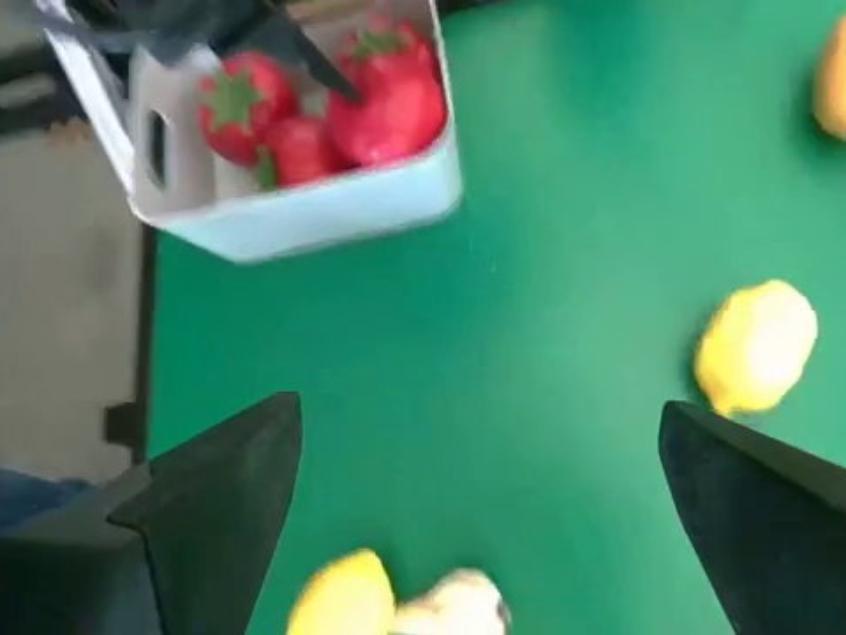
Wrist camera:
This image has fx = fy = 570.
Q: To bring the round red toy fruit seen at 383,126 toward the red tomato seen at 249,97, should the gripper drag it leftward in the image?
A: yes
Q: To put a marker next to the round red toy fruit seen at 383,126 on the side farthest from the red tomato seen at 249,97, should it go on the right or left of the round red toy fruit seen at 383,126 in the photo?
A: right
